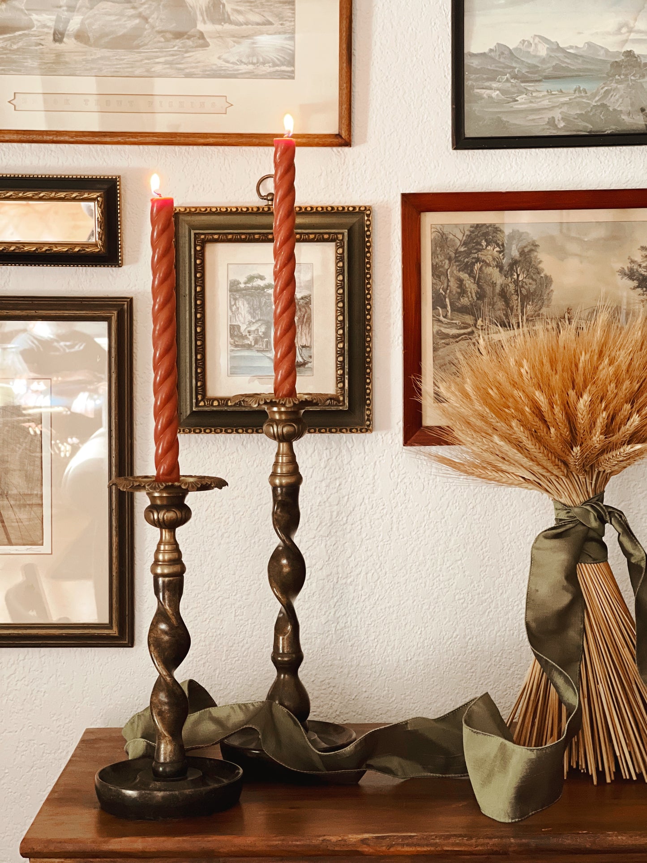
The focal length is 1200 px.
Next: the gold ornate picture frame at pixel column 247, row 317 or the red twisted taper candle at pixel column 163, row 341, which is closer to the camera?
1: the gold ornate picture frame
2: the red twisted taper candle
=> 2
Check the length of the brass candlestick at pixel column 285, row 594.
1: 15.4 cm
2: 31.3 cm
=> 2
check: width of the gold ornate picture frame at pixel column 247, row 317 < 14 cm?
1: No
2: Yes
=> 1
